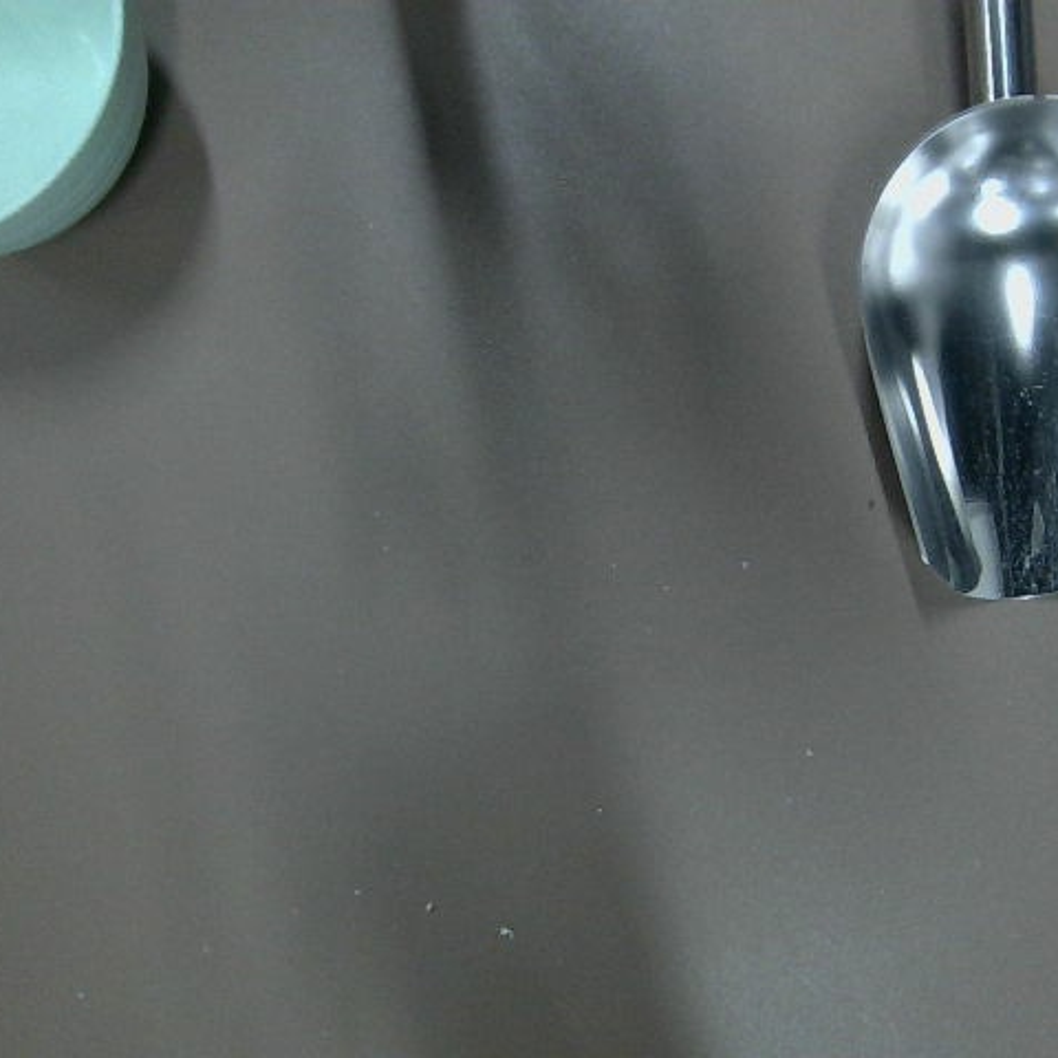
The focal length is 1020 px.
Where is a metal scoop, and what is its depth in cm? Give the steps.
Pixel: (1032, 232)
Endpoints: (990, 598), (1048, 97)
Size in the image = √((1048 − 990)² + (598 − 97)²) = 504 px
Real size ≈ 14.7 cm
Depth = focal length × real size / size in the image = 1020 × 14.7 / 504 = 29.8 cm
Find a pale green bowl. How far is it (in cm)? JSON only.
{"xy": [14, 100], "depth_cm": 36.7}
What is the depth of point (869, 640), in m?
0.33
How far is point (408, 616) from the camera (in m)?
0.34
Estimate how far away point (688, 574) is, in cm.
33.6
